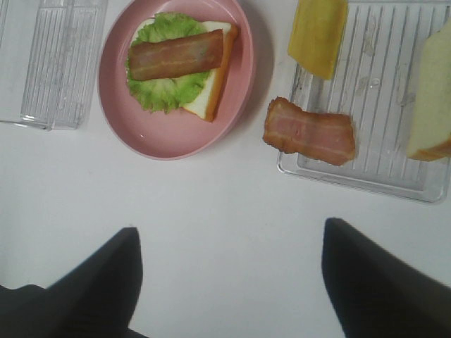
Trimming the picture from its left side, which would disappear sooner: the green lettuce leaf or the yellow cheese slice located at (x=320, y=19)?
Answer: The green lettuce leaf.
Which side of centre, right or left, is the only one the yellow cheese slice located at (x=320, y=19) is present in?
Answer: Right.
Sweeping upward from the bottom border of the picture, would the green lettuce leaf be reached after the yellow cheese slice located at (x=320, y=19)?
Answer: No.
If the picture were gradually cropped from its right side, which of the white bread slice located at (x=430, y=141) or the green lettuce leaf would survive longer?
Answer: The green lettuce leaf.
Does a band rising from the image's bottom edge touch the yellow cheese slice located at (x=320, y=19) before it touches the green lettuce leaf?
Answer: No.
